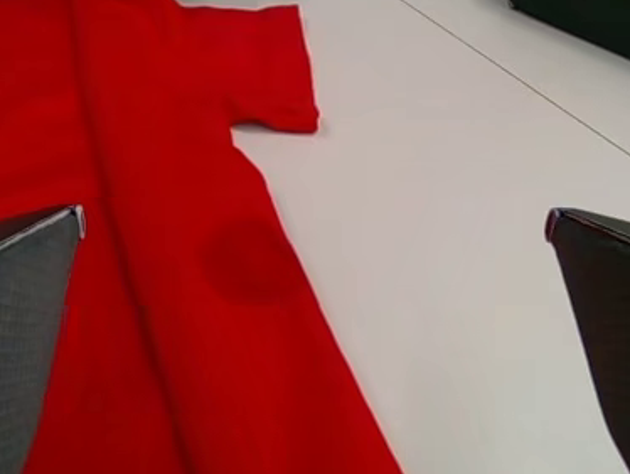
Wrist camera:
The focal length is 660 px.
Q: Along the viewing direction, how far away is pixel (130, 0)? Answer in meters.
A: Close to 0.347 m.
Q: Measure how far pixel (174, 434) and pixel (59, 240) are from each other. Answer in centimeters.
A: Estimated: 10.7 cm.
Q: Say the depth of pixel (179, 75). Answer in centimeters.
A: The depth is 31.3 cm.
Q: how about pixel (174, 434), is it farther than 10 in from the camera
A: No.
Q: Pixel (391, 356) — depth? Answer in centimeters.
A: It's 22.3 cm away.
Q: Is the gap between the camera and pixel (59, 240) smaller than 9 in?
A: Yes.
